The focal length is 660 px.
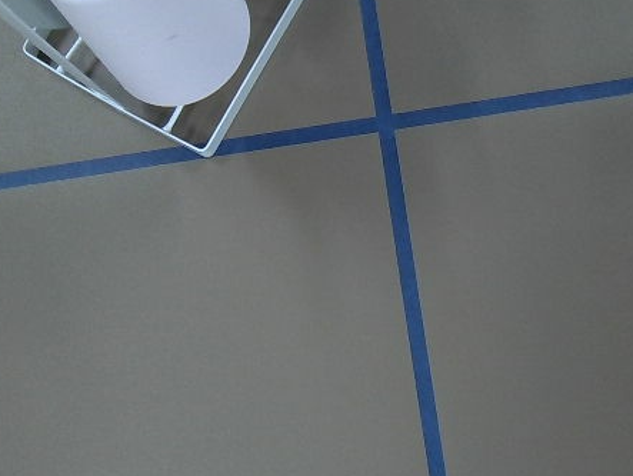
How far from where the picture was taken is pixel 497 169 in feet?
1.315

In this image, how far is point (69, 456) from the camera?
0.408 meters

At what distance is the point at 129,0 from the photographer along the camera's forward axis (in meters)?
0.272

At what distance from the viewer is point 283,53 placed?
0.425 metres

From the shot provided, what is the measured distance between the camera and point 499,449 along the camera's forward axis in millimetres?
380

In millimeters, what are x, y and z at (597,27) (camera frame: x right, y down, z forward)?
(173, -129, 405)

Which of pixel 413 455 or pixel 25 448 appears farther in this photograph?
pixel 25 448

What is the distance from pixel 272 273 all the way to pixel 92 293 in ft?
0.367

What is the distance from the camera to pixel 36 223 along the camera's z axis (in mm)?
429

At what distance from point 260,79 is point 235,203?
0.079 meters

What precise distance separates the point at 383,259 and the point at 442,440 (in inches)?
4.49

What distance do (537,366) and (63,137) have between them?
0.324m

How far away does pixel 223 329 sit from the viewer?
40.7 centimetres

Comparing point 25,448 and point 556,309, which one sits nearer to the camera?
point 556,309

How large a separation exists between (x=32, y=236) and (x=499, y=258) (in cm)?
28.8

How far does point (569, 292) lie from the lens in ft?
1.268

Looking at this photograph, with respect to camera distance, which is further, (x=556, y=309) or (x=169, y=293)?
(x=169, y=293)

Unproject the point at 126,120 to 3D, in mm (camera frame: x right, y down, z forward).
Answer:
(-118, -73, 431)

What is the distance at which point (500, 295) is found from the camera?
0.391 metres

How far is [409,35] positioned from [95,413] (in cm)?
30.2

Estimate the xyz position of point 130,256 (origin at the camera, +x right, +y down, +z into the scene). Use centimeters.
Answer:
(-11.4, 1.2, 42.0)
